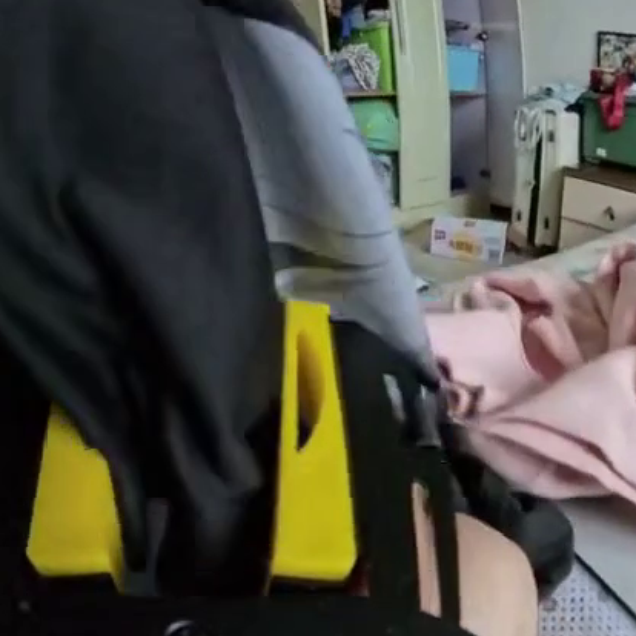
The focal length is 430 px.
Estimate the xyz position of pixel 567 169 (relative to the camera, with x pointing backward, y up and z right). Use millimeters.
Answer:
(-2943, 1052, 1921)

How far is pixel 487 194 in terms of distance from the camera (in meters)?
4.51

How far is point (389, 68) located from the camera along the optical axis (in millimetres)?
3435

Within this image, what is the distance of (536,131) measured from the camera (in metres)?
3.03

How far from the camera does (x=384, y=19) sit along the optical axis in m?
3.26

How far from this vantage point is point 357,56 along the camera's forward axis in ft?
10.69

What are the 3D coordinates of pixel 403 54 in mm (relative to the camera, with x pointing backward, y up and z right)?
(-3387, 2230, 857)

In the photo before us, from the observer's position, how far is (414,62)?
3.47m

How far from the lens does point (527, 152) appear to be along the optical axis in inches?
125.31

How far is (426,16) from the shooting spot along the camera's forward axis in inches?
132.72

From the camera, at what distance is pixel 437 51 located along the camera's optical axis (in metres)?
3.56

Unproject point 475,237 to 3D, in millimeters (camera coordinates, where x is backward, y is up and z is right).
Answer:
(-3435, 631, 1293)
